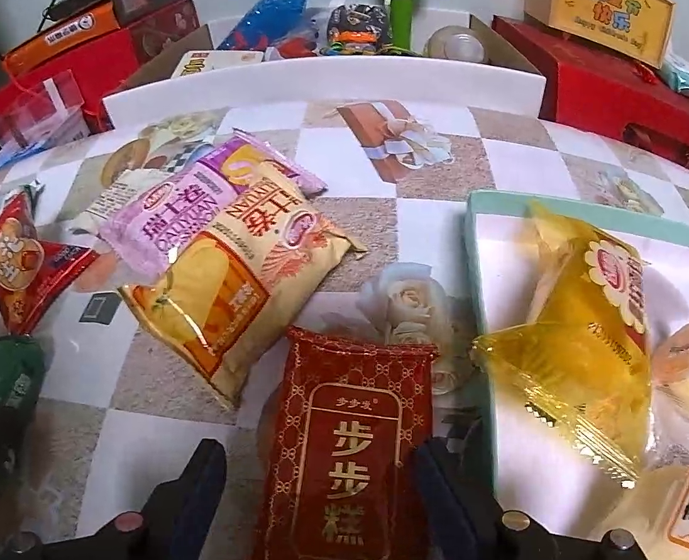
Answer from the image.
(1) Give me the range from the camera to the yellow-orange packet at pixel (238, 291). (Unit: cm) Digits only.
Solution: 13.7
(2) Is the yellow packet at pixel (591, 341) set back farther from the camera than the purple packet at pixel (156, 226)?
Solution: No.
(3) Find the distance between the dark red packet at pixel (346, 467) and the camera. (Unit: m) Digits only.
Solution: 0.111
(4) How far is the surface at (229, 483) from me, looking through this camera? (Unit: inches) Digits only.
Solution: 4.7
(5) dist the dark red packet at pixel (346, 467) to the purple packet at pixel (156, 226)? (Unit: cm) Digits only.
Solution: 12.9
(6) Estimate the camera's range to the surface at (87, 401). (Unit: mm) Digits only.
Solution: 139
